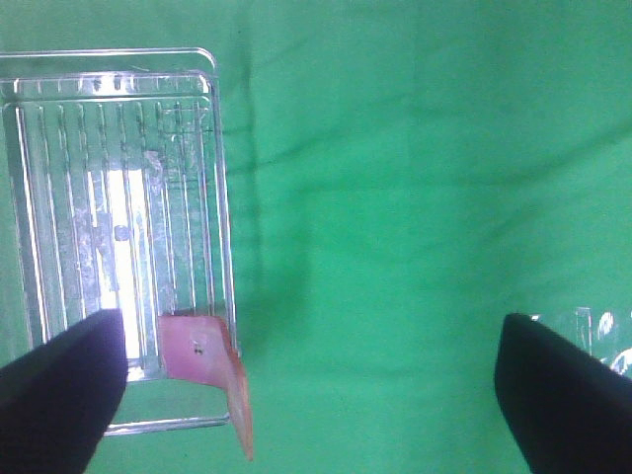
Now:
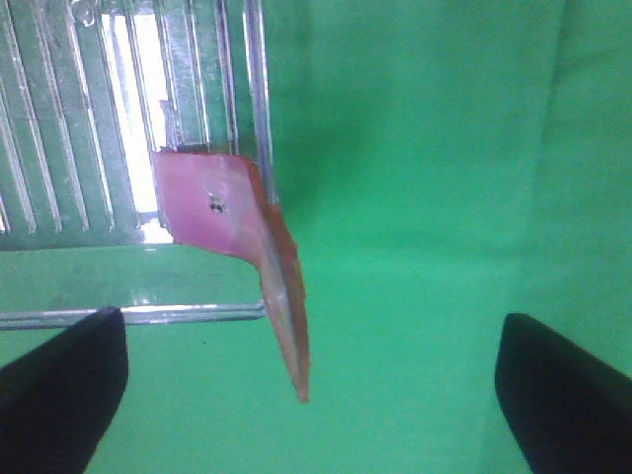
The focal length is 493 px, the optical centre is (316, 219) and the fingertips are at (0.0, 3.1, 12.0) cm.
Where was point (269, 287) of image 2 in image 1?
[233, 404]
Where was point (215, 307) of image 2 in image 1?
[197, 419]
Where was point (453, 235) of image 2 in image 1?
[360, 363]
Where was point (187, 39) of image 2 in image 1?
[184, 246]
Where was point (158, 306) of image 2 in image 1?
[158, 420]
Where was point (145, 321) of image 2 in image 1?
[149, 430]
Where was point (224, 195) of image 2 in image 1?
[204, 342]
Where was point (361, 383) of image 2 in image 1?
out of view
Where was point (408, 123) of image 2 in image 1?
[324, 289]
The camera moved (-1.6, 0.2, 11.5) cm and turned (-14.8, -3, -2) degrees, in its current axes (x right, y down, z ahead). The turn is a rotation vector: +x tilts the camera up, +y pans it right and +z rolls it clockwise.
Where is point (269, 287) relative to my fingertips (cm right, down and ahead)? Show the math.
Same point in image 1: (233, 404)
Lens distortion: small, but the shift is too small to rely on once the turn is undone
Depth by eye ≈ 14.0 cm
Right of the camera = (x - centre x) · depth / focal length = (269 - 316) · 14.0 / 493 = -1.3 cm
Down from the camera = (y - centre y) · depth / focal length = (287 - 219) · 14.0 / 493 = 1.9 cm
Offset = (right, down, depth) - fingertips = (-1.3, 1.9, 14.0) - (0.0, 3.1, 12.0) = (-1.3, -1.2, 2.0) cm
Between the fingers? no
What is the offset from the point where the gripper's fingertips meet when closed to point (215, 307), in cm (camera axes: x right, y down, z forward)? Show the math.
Same point in image 1: (197, 419)
Lens distortion: small, but the shift is too small to rely on once the turn is undone
Depth by eye ≈ 17.3 cm
Right of the camera = (x - centre x) · depth / focal length = (215 - 316) · 17.3 / 493 = -3.5 cm
Down from the camera = (y - centre y) · depth / focal length = (307 - 219) · 17.3 / 493 = 3.1 cm
Offset = (right, down, depth) - fingertips = (-3.5, 3.1, 17.3) - (0.0, 3.1, 12.0) = (-3.5, 0.0, 5.3) cm
Between the fingers? no
